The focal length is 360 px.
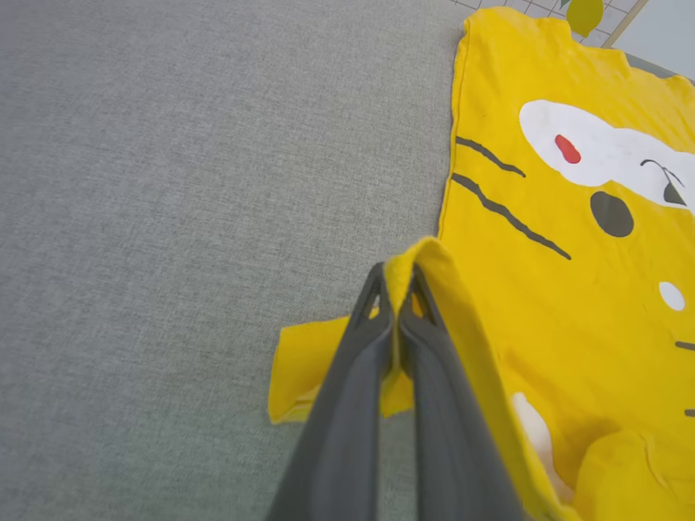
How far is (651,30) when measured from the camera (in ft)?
2.636

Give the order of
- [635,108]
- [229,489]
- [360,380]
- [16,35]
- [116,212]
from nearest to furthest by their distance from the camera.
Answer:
[360,380]
[229,489]
[116,212]
[16,35]
[635,108]

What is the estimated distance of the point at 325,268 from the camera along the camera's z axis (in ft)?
0.574

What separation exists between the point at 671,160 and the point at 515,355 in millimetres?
229

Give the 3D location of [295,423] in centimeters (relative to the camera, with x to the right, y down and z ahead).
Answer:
(-2.1, 6.7, 15.0)

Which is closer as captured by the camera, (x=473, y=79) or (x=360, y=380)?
(x=360, y=380)

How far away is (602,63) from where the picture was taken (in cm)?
28.9

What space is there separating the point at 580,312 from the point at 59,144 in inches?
11.27

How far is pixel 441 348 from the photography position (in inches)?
2.75

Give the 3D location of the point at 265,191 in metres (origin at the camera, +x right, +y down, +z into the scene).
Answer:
(-0.042, -0.037, 0.187)

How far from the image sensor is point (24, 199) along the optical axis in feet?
0.575

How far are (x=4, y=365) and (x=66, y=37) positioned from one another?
0.196 m

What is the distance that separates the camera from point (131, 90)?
0.206 m

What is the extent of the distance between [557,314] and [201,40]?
0.886 feet

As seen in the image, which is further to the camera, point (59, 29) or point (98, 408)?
point (59, 29)

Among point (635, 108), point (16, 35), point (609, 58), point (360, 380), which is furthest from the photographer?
point (609, 58)

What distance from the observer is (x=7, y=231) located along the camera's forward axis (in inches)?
6.64

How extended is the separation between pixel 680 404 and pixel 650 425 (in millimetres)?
25

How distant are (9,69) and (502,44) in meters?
0.329

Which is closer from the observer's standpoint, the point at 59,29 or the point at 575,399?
the point at 575,399

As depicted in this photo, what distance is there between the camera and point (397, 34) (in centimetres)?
25.9

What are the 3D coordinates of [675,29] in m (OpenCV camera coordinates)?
(0.858, -0.608, 0.783)

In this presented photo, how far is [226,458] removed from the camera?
0.480 feet
